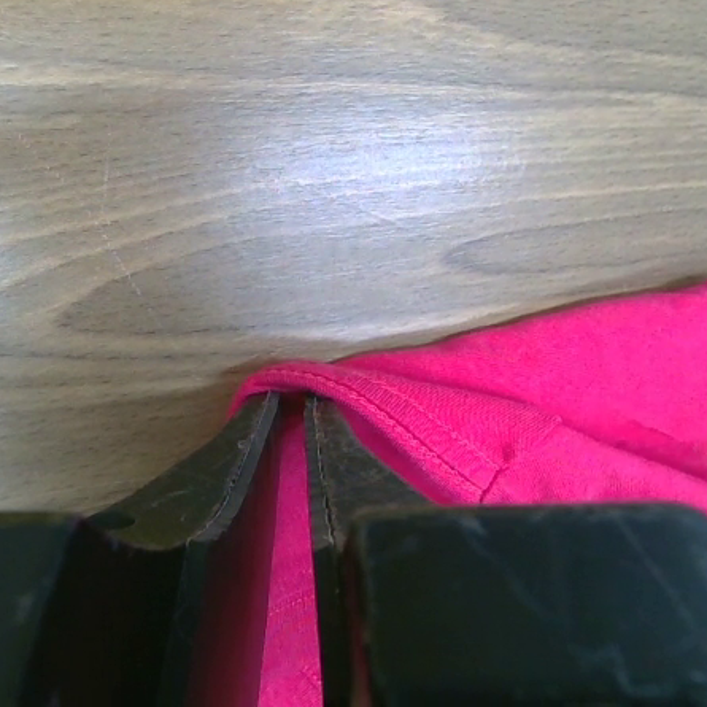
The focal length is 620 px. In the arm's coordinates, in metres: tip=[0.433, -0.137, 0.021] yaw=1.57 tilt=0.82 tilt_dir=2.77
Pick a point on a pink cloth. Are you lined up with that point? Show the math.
Pink cloth: at (677, 396)
Going straight down, the gripper lands at: (291, 402)
Error right in the picture ≈ 0.122 m
Error up in the picture ≈ -0.010 m
Picture right, in the arm's axes = (cos(yaw), sin(yaw)) = (cos(1.57), sin(1.57)) = (0.001, 1.000)
Picture up, in the arm's axes = (-sin(yaw), cos(yaw)) = (-1.000, 0.001)
Move = error right × picture right + error up × picture up = 0.122 × (0.001, 1.000) + (-0.010) × (-1.000, 0.001) = (0.010, 0.122) m
New position = tip + move = (0.433, -0.137) + (0.010, 0.122) = (0.443, -0.015) m
Distance to move = √(0.010² + 0.122²) = 0.122 m
Lined up (within 0.02 m)? 0.122 ≥ 0.02, so no
